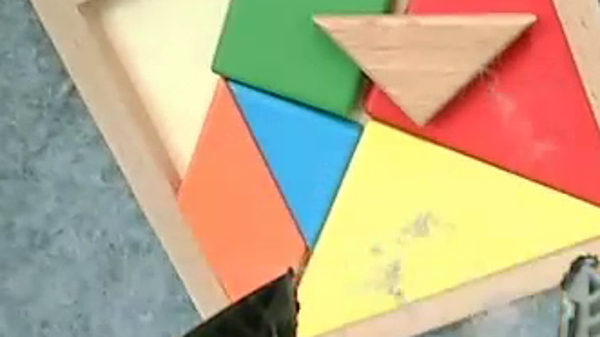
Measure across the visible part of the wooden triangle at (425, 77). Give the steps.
Real size ~ 2.5 cm
Edge pixels: (425, 15), (425, 124)
Size in the image = 124 - 15 = 109 px
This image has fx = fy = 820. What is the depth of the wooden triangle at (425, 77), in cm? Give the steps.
Depth = focal length * real size / size in the image = 820 * 2.5 / 109 = 18.8 cm
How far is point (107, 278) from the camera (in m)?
0.23
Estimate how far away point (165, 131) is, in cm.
20.8
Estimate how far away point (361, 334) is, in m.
0.21
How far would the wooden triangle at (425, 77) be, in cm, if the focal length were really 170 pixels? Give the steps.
Depth = focal length * real size / size in the image = 170 * 2.5 / 109 = 3.9 cm
